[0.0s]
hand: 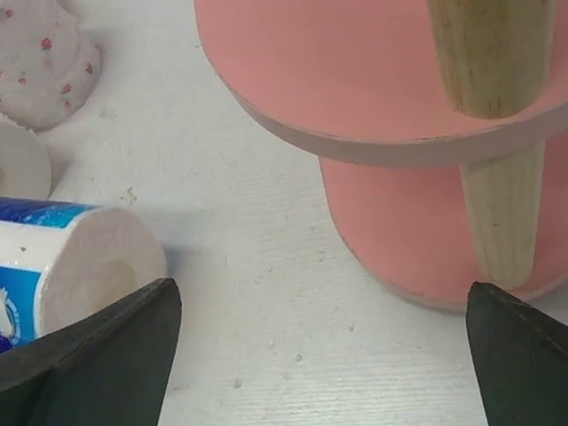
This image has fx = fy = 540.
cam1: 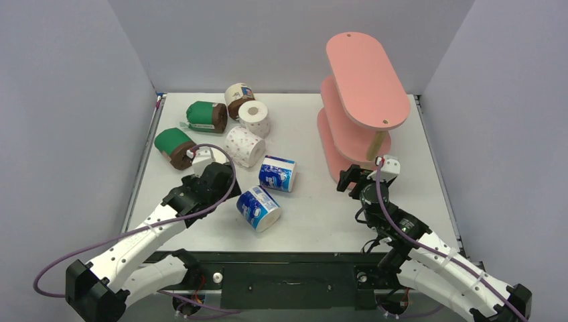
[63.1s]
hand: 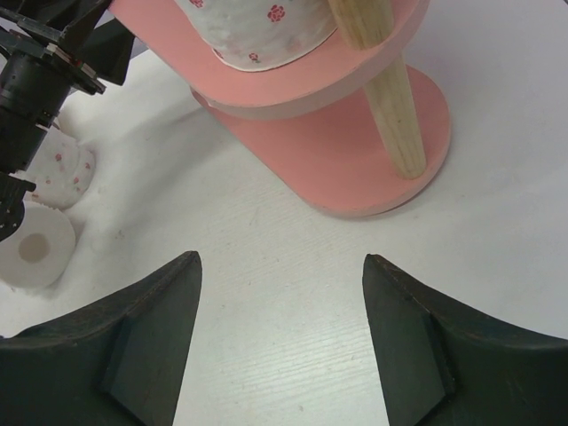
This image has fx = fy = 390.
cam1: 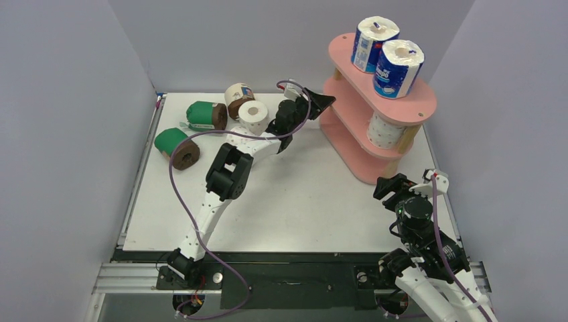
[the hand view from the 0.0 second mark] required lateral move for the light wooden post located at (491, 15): right
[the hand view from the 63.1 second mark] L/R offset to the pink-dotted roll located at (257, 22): 14 millimeters left
